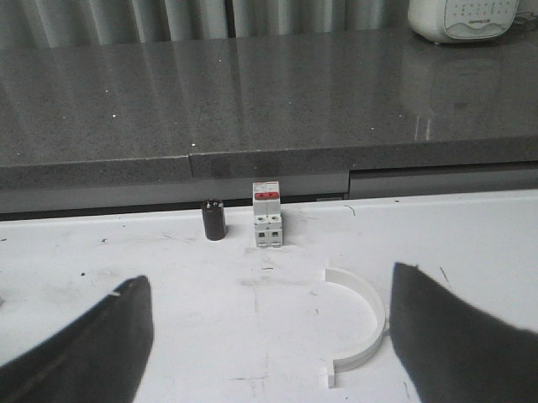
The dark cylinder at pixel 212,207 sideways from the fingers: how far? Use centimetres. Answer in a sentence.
The arm's lateral step to align the jaws with the dark cylinder at pixel 212,207 is 7.6 cm left.
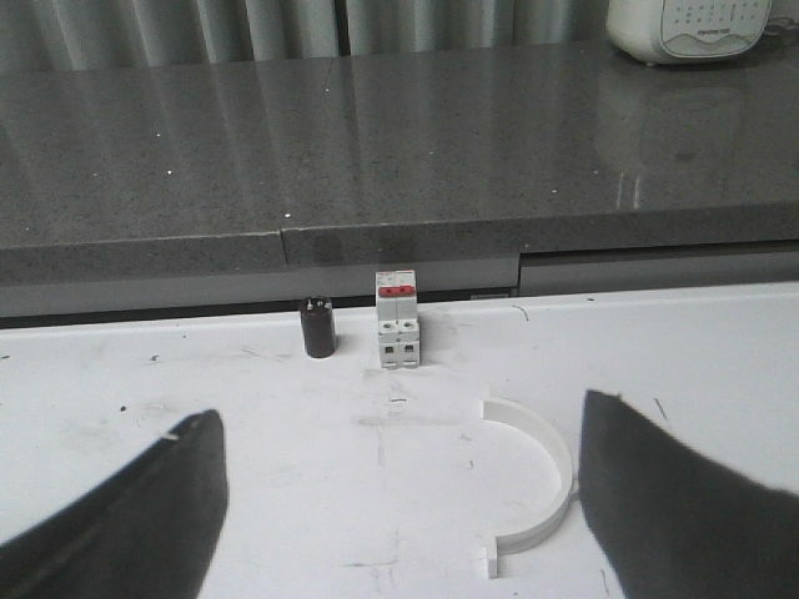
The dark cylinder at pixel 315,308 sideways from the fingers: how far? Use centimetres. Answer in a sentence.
The arm's lateral step to align the jaws with the dark cylinder at pixel 315,308 is 7.6 cm left.
